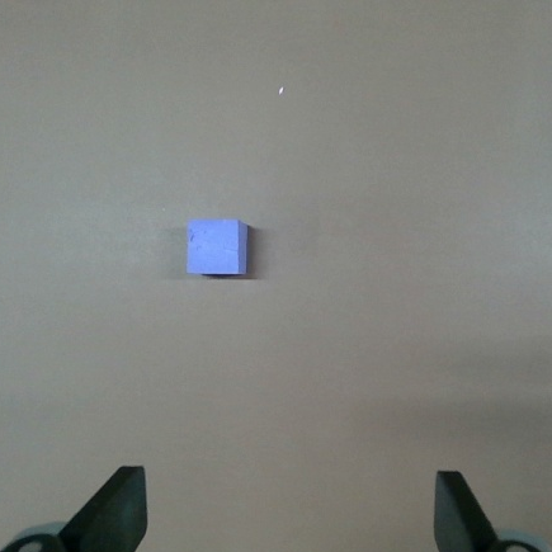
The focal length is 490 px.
the blue block located at (218, 241) separation from fingertips (inches): 17.0
